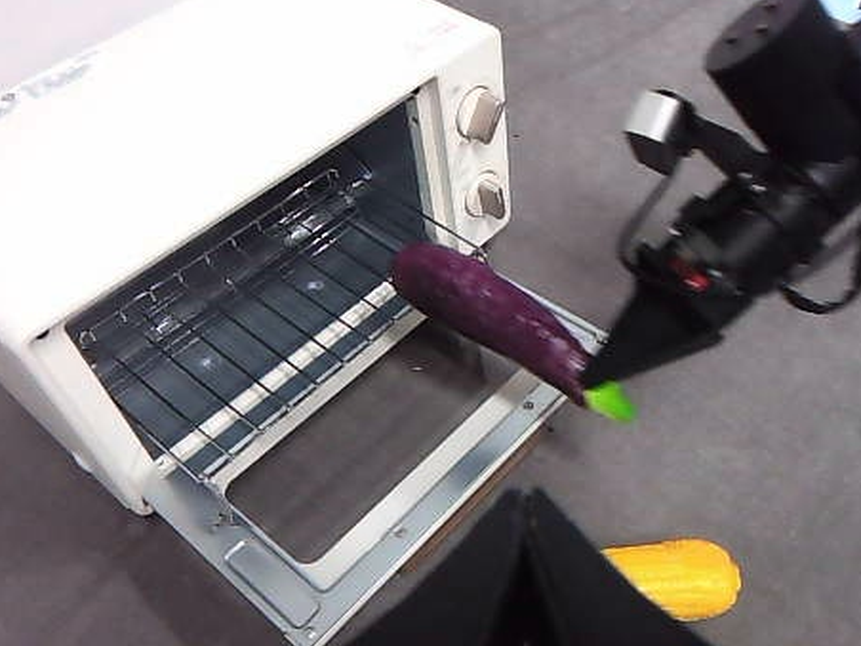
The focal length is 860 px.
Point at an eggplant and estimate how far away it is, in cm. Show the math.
Pixel: (446, 284)
Opposite edges: (502, 355), (534, 300)
Span in the image = √((534 − 502)² + (355 − 300)²) = 64 px
Actual span ≈ 3.8 cm
Depth = focal length × actual span ÷ span in the image = 860 × 3.8 ÷ 64 = 51.1 cm
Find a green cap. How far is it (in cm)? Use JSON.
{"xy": [604, 399], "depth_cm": 51.7}
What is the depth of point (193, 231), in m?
0.47
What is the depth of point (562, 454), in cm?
60.3
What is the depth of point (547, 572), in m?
0.10
